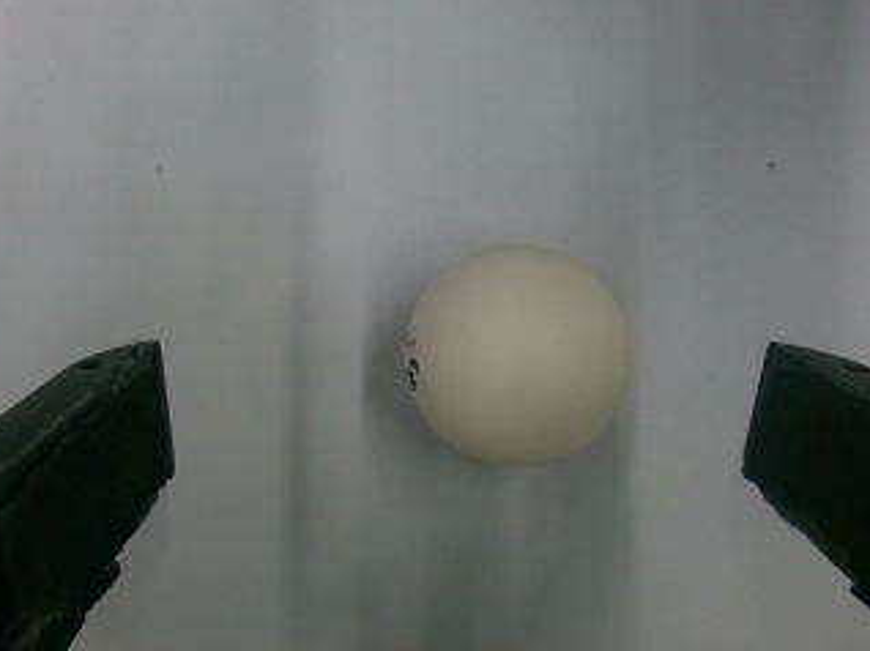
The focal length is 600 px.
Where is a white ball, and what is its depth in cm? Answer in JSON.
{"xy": [518, 340], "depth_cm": 9.4}
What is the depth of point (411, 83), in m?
0.13
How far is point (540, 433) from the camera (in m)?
0.10
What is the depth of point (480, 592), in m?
0.13
